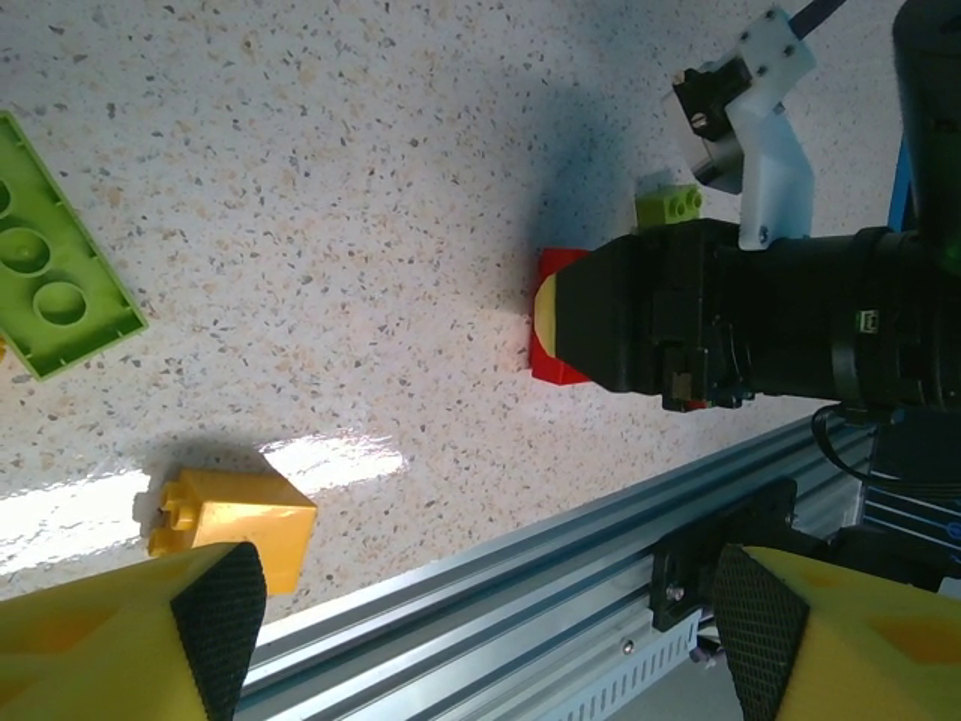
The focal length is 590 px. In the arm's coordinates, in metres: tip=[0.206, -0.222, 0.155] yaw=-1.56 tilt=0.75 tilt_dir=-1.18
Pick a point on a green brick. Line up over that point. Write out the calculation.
Green brick: pixel (68, 308)
Where the gripper would land: (216, 390)
Offset right in the picture ≈ -0.040 m
Offset up in the picture ≈ 0.033 m
Picture right, in the arm's axes = (cos(yaw), sin(yaw)) = (cos(-1.56), sin(-1.56)) = (0.011, -1.000)
Picture up, in the arm's axes = (-sin(yaw), cos(yaw)) = (1.000, 0.011)
Move = offset right × picture right + offset up × picture up = -0.040 × (0.011, -1.000) + 0.033 × (1.000, 0.011) = (0.033, 0.040) m
New position = tip + move = (0.206, -0.222) + (0.033, 0.040) = (0.239, -0.182) m
Distance to move = √(0.033² + 0.040²) = 0.052 m
Lined up before moving (within 0.02 m)? 0.052 ≥ 0.02, so no
